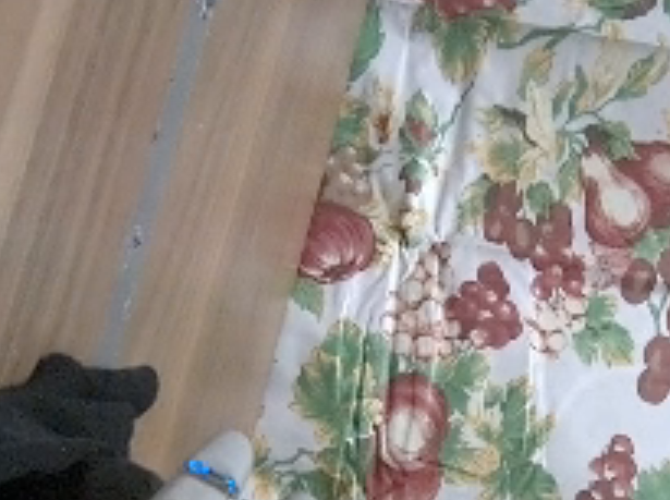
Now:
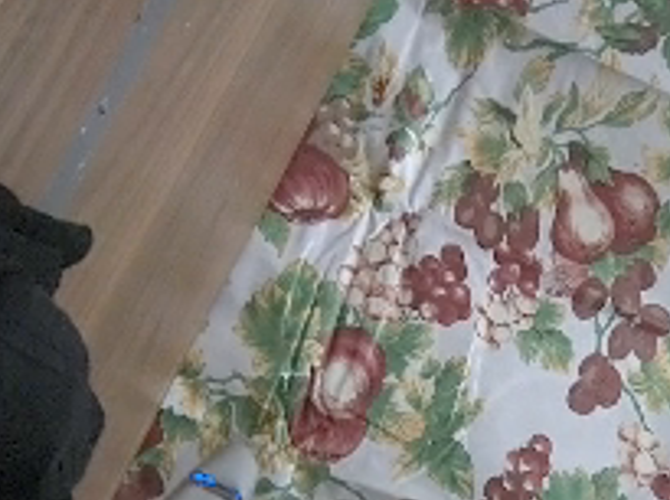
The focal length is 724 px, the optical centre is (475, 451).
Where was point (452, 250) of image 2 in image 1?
[489, 268]
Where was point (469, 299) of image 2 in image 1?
[516, 314]
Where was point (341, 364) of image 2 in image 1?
[403, 414]
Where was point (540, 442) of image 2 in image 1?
[620, 443]
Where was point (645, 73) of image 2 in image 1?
[650, 35]
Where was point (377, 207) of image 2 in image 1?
[404, 245]
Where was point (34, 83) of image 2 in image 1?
[70, 239]
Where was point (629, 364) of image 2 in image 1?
out of view
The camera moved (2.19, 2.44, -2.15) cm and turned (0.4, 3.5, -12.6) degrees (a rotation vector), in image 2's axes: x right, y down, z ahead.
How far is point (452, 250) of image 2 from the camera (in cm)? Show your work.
In image 1: (489, 268)
Lens distortion: small, but non-square pixels can throw off triangulation
Depth ~ 56.7 cm
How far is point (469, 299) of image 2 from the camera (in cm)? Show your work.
In image 1: (516, 314)
Lens distortion: small, but non-square pixels can throw off triangulation
Depth ~ 56.4 cm
